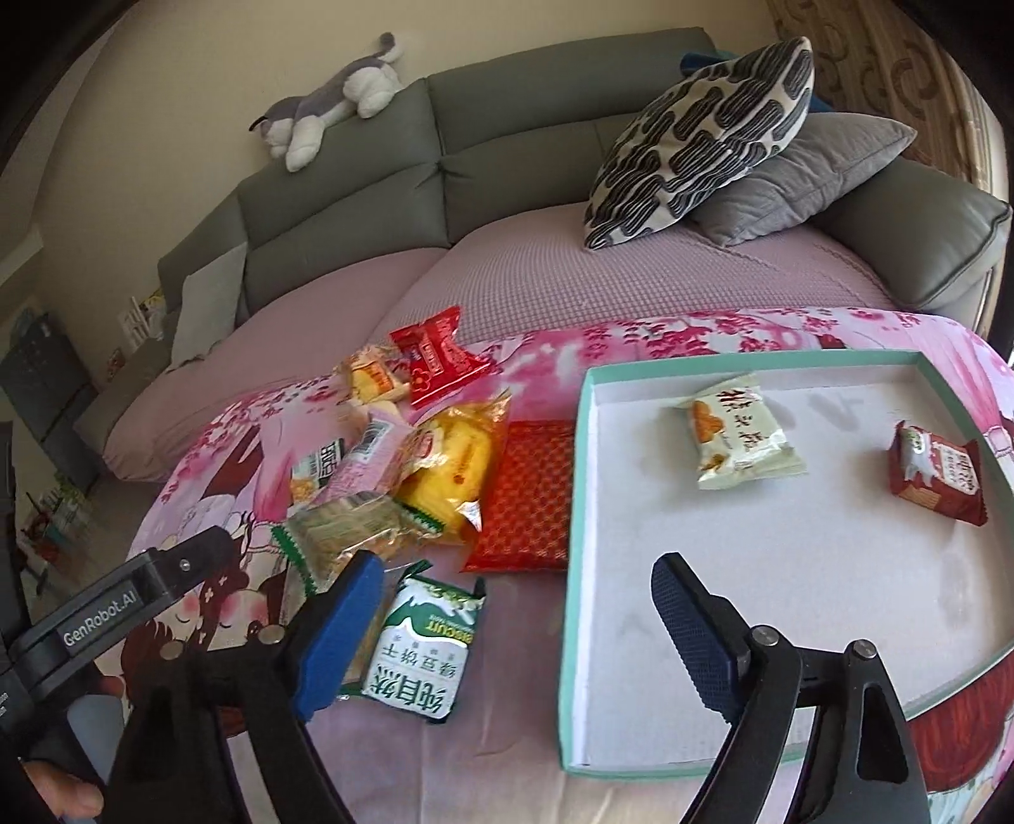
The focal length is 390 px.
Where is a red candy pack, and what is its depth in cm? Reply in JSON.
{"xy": [437, 362], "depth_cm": 31.9}
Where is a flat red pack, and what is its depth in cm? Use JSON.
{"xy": [530, 501], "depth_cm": 21.7}
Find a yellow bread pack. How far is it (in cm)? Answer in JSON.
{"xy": [454, 466], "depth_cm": 21.8}
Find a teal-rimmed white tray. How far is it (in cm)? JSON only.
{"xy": [574, 551], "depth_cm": 17.0}
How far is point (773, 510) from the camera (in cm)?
17.5
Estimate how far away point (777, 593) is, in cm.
14.6
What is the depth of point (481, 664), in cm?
16.8
